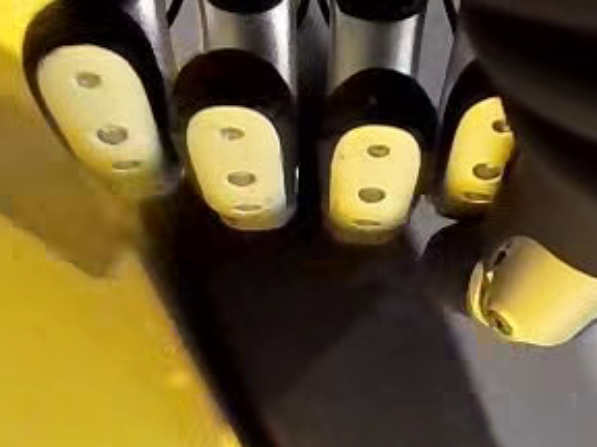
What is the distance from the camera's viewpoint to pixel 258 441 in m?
0.13

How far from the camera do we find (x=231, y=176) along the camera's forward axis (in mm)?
104

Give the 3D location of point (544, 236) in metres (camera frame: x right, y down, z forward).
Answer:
(0.032, 0.002, 0.078)

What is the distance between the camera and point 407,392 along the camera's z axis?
4.58 inches

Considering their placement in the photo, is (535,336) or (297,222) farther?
(297,222)

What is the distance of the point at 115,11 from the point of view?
88 mm

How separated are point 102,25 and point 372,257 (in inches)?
2.27

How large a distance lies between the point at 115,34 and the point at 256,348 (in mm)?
61

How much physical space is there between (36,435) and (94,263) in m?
0.04

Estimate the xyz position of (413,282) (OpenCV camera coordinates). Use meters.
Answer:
(0.021, 0.011, 0.114)

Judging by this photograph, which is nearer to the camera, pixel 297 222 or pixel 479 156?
pixel 479 156

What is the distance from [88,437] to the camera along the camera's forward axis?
8.4cm

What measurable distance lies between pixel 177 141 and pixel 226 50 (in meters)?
0.02

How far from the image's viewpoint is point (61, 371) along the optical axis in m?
0.09

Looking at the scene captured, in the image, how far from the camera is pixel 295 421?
119 mm

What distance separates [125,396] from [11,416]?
0.075 ft

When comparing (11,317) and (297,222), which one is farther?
(297,222)

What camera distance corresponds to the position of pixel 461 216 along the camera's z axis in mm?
104

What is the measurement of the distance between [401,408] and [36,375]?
0.07 m

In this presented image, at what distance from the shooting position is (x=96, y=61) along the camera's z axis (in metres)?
0.09

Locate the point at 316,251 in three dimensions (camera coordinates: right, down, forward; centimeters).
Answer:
(0.4, 0.5, 11.9)
